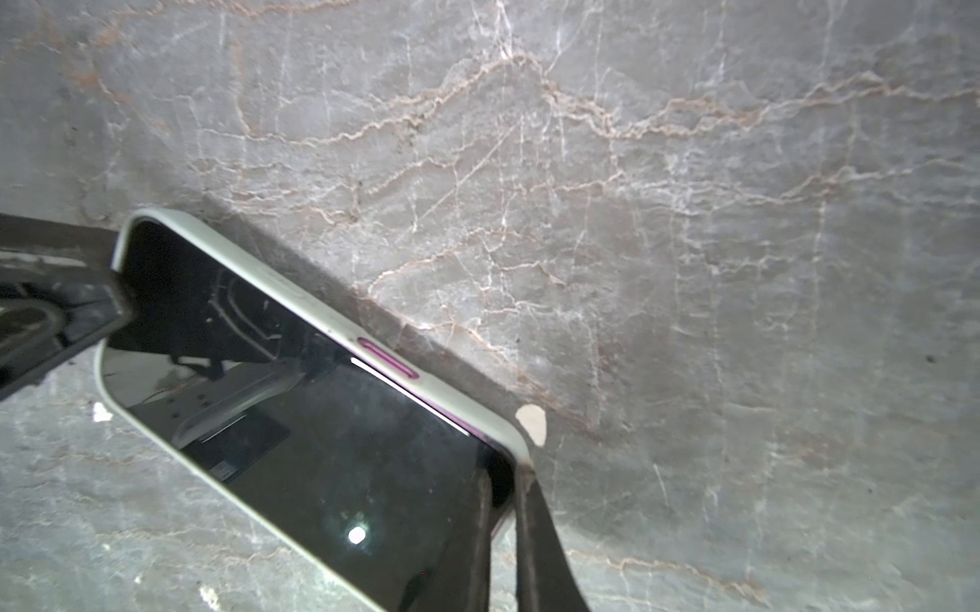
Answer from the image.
The side-to-side move that centers the gripper on the side button at 389,360 is 0.032m left.
In this image, the depth of the side button at 389,360 is roughly 0.102m.
In the camera picture, the vertical way to aim at the side button at 389,360 is up.
